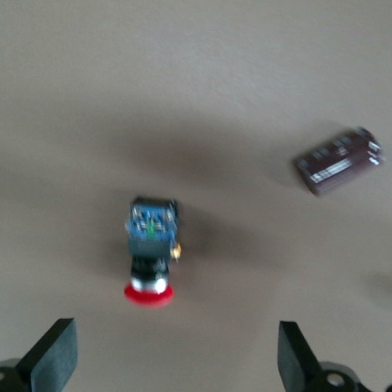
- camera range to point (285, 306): 290 millimeters
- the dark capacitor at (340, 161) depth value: 236 millimeters
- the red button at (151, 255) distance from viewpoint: 254 millimeters
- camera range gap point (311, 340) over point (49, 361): 175 millimeters
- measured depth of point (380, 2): 229 millimeters
